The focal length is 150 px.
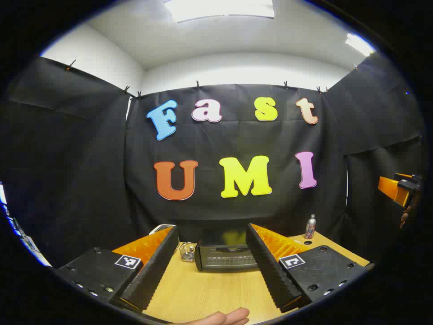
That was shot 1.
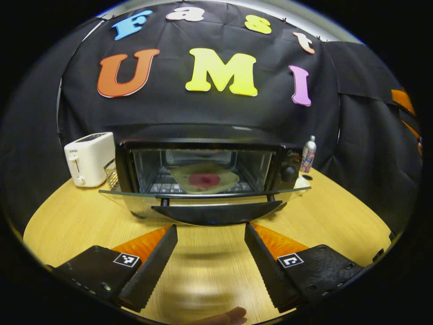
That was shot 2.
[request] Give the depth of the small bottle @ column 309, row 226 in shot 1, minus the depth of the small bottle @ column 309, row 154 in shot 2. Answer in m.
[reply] 0.09 metres.
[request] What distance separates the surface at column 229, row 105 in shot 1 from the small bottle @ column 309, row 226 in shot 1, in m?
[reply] 1.04 metres.
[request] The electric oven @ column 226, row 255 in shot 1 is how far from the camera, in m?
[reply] 0.43 metres.
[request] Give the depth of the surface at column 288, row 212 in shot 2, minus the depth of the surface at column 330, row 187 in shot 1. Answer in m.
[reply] -0.43 metres.
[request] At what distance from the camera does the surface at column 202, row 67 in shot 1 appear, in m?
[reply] 1.35 metres.
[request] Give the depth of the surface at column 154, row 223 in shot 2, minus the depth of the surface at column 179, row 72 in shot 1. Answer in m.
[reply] -1.11 metres.
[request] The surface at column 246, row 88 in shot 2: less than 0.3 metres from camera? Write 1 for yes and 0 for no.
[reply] 0
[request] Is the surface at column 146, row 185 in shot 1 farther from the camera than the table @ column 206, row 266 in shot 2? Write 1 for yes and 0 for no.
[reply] 1
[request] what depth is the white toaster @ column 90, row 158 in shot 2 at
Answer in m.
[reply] 0.29 metres.
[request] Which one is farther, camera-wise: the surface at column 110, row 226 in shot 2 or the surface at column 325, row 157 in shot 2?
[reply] The surface at column 325, row 157 in shot 2.
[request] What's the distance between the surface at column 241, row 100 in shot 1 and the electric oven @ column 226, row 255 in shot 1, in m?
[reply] 1.06 metres.
